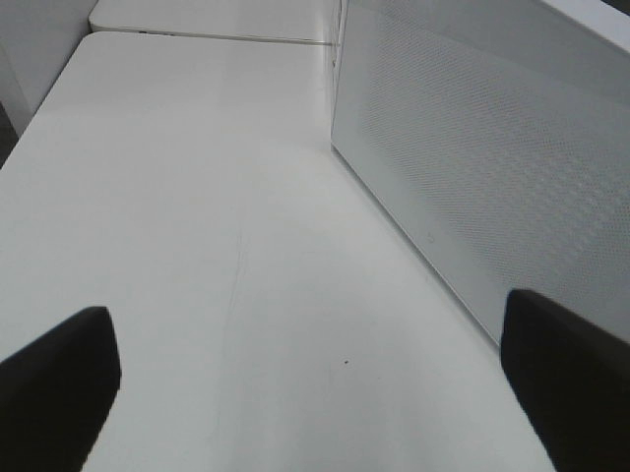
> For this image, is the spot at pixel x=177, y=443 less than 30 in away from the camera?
Yes
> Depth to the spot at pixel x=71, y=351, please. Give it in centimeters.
9.9 cm
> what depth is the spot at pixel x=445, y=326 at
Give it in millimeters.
411 mm
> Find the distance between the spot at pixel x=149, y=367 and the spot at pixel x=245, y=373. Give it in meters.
0.075 m
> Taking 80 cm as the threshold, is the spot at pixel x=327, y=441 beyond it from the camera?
No
